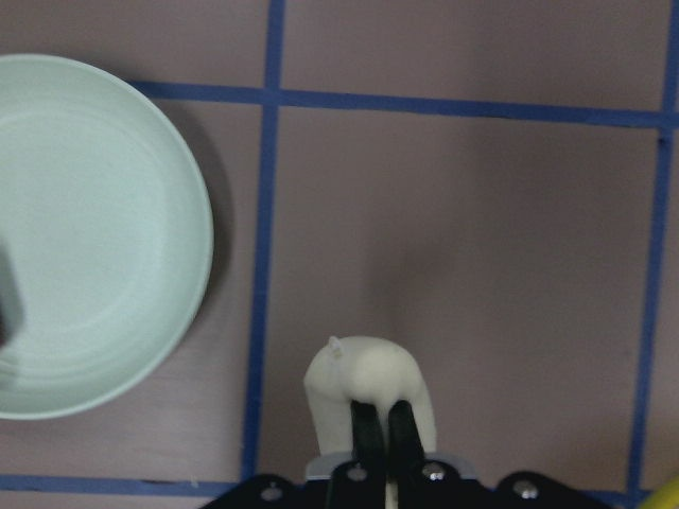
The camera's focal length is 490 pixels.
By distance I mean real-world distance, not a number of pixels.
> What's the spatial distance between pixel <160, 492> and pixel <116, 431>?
~46 mm
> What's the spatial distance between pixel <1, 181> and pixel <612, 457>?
~405 mm
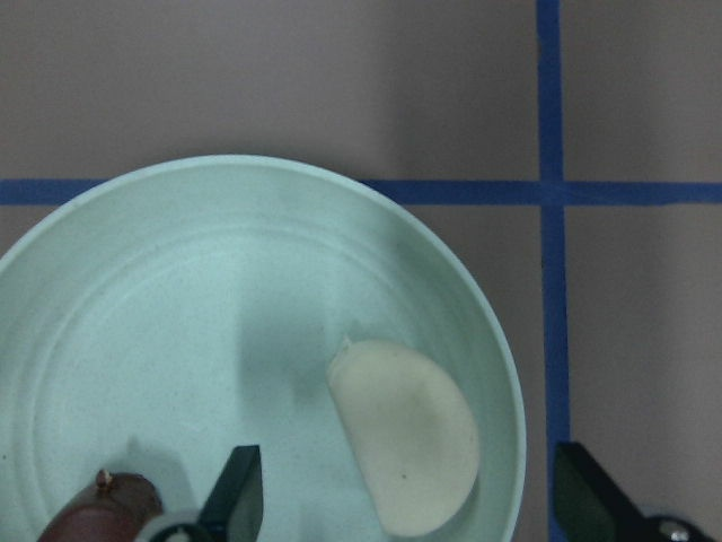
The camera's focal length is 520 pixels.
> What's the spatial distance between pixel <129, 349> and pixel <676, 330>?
~217 mm
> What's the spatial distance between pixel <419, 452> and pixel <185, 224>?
~114 mm
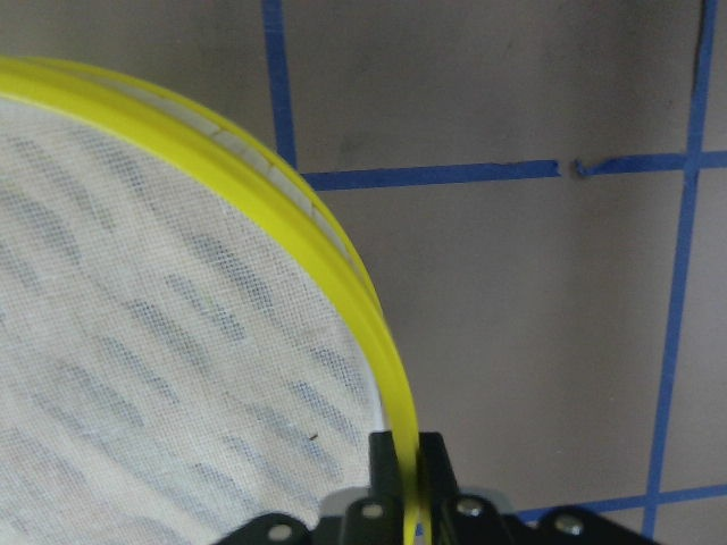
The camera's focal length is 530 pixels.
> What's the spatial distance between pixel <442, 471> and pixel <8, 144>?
~141 mm
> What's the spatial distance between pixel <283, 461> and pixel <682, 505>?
~348 mm
